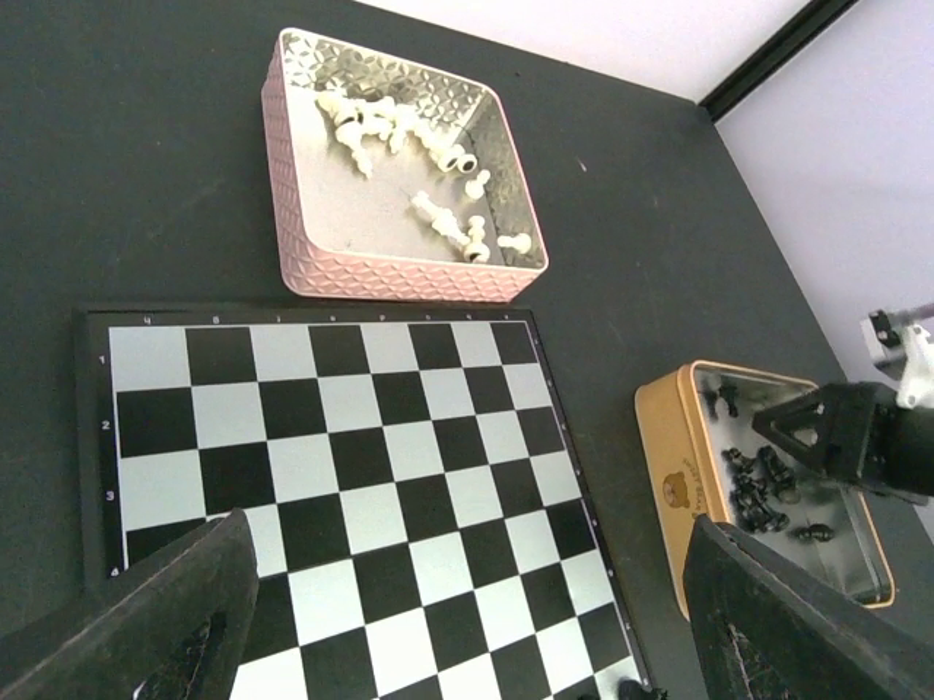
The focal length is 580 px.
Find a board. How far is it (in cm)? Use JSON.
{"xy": [350, 467], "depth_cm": 30.0}
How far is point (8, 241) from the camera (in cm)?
27.7
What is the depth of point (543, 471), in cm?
36.2
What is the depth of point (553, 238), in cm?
49.2
